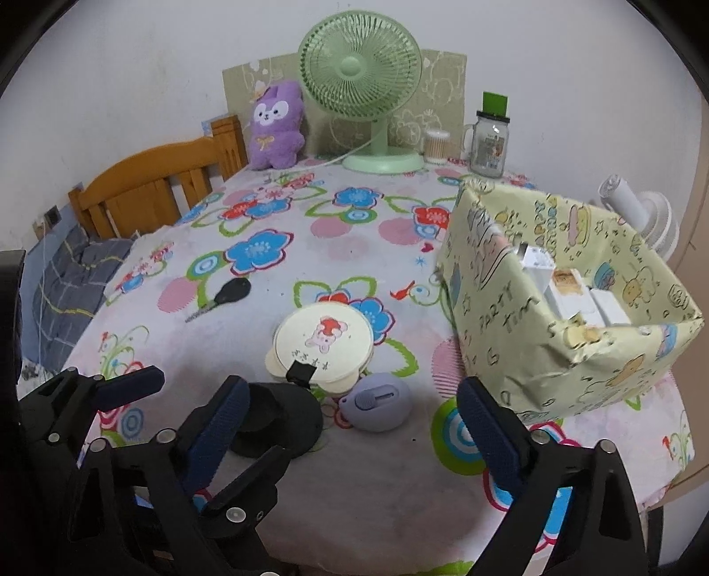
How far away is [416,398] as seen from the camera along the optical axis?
0.17 metres

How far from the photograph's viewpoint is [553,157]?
0.51 m

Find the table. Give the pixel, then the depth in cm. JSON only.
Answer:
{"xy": [364, 496], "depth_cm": 12.4}

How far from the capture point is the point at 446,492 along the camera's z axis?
4.76 inches

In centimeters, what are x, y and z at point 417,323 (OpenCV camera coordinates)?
(5.2, 1.5, 21.2)

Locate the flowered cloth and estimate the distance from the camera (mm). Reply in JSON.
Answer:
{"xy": [284, 213], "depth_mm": 368}

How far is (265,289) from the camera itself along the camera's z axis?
252 mm

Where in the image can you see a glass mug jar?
[488,144]

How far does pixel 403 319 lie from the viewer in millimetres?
216

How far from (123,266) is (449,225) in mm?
611

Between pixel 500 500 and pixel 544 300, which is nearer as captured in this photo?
pixel 544 300

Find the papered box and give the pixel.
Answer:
[572, 310]

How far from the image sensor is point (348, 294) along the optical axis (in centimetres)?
23.8

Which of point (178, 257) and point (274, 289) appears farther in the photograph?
point (178, 257)

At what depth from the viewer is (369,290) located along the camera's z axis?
0.24 metres

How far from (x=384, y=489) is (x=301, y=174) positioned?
1.751 feet

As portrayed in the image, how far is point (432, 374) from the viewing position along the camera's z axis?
179mm

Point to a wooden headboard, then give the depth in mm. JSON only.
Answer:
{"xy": [155, 182], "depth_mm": 641}

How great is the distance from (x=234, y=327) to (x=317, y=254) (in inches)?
4.69

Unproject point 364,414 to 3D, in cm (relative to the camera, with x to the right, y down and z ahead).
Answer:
(0.7, 6.6, 15.4)

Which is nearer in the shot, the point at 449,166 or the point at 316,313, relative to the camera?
the point at 316,313

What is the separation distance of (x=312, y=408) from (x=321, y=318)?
2.87 inches

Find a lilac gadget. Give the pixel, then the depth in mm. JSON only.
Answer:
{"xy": [377, 401], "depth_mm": 159}
